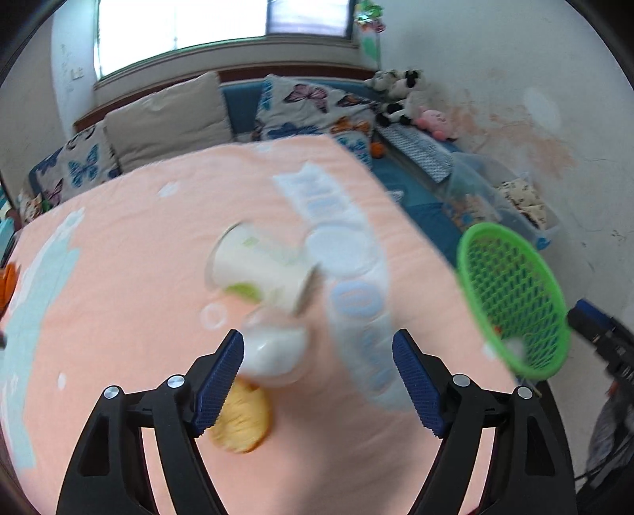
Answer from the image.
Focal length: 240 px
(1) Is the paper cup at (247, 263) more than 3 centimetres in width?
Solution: Yes.
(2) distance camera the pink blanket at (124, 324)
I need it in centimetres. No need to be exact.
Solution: Maybe 20 centimetres.
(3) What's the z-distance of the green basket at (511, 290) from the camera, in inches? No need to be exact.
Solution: I'd say 15 inches.
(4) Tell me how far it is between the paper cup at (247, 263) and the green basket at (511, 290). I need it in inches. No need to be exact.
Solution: 19 inches
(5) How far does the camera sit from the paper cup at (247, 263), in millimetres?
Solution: Somewhere near 192 millimetres.
